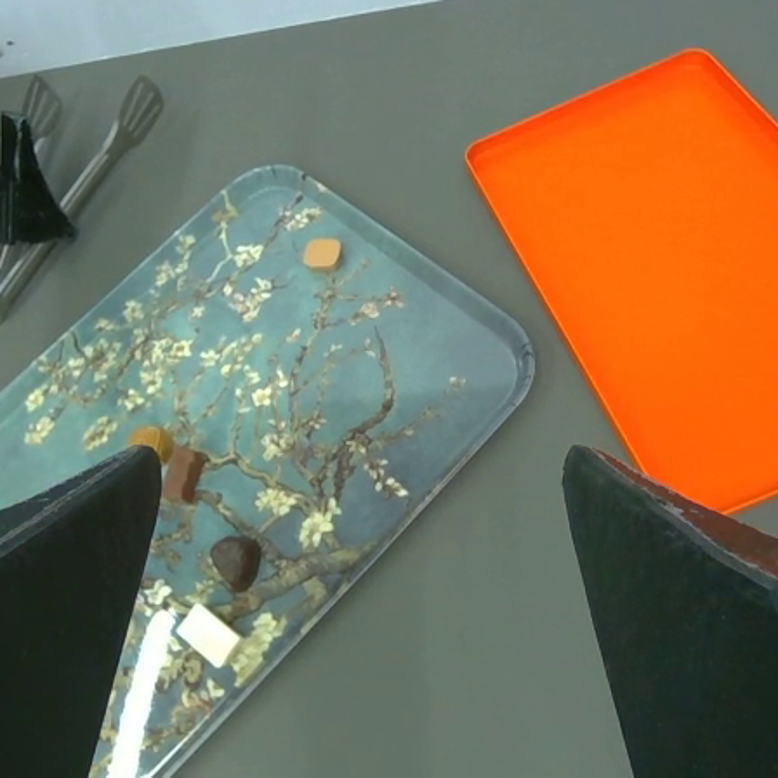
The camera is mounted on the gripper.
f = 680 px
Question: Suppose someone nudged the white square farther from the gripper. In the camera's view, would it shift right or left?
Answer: left

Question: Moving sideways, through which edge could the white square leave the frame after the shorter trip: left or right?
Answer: left

